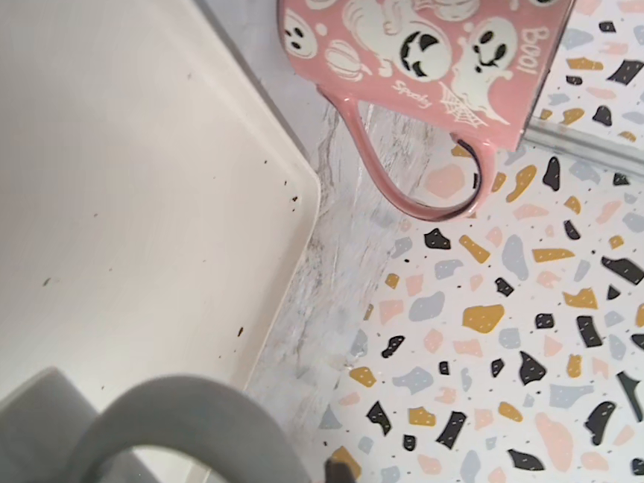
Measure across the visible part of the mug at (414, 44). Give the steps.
Real size ≈ 11.4 cm
Edge pixels: (278, 3), (543, 84)
Apparent size = √((543 - 278)² + (84 - 3)²) = 277 px
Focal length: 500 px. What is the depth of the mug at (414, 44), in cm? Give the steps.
Depth = focal length · real size / apparent size = 500 · 11.4 / 277 = 20.6 cm
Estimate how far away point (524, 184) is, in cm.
78.1
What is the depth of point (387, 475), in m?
0.74
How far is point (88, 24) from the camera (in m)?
0.14
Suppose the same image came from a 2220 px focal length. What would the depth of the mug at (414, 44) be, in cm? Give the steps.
Depth = focal length · real size / apparent size = 2220 · 11.4 / 277 = 91.4 cm
